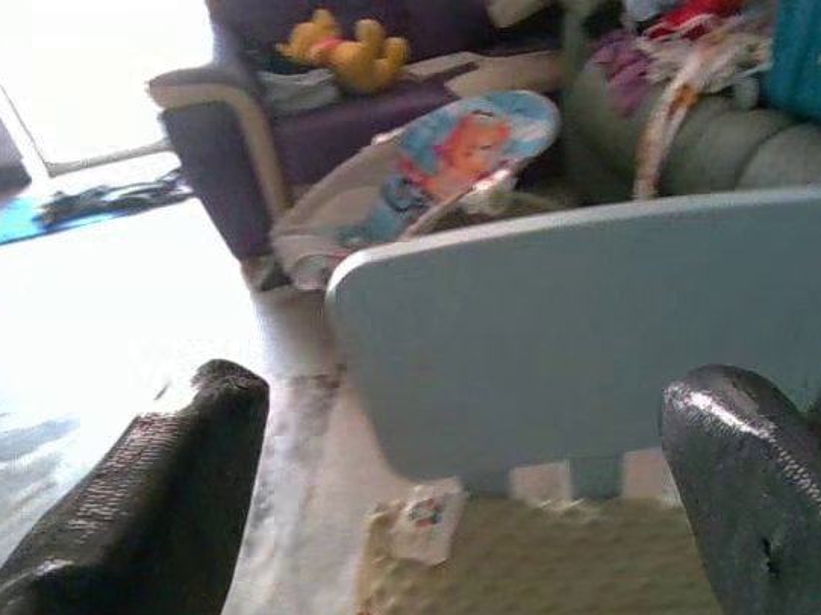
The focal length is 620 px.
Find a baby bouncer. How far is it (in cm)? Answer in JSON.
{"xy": [461, 152], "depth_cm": 144.9}
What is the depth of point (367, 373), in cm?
44.6
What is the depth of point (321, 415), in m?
1.231
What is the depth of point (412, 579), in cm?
46.1
